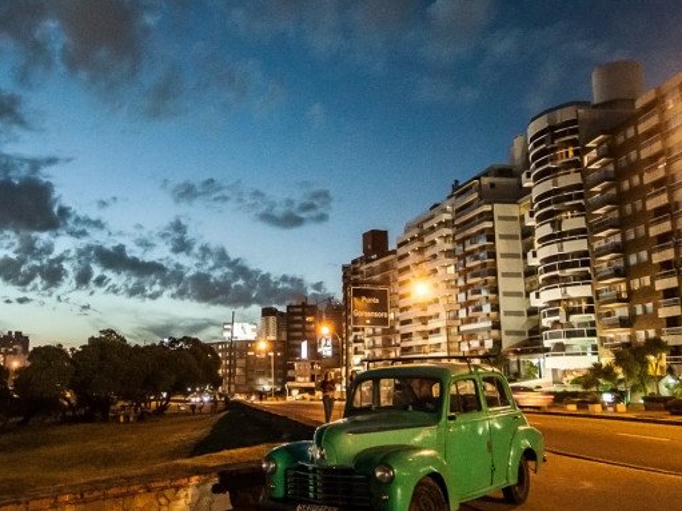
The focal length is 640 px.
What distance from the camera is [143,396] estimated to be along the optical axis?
63.1m

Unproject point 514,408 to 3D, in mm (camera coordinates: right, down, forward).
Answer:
(2513, 2306, 10283)

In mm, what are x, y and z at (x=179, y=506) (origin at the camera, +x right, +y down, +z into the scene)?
(-2042, 3127, 7855)

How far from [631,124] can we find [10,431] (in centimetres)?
7211

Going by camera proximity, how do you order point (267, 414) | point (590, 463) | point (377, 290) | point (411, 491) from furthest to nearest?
point (377, 290) > point (267, 414) > point (590, 463) > point (411, 491)

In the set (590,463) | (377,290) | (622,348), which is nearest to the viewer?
(590,463)

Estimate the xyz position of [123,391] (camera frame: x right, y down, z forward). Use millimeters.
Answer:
(-20967, 13055, 59273)

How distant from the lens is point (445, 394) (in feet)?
28.1

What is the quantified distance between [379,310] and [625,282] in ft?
122

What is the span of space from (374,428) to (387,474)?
850 millimetres

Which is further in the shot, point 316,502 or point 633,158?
point 633,158

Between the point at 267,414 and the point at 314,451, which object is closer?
the point at 314,451

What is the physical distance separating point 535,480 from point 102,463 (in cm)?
2126

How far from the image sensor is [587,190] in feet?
280

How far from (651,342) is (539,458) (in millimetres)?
38843

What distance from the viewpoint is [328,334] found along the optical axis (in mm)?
49899

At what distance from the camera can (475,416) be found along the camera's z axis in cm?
889

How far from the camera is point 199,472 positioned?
8325 millimetres

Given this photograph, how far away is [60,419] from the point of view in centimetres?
6544

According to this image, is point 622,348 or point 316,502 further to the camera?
point 622,348

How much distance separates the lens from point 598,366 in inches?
1939

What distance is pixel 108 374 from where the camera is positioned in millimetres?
58025

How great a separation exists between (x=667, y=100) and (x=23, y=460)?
68890 millimetres
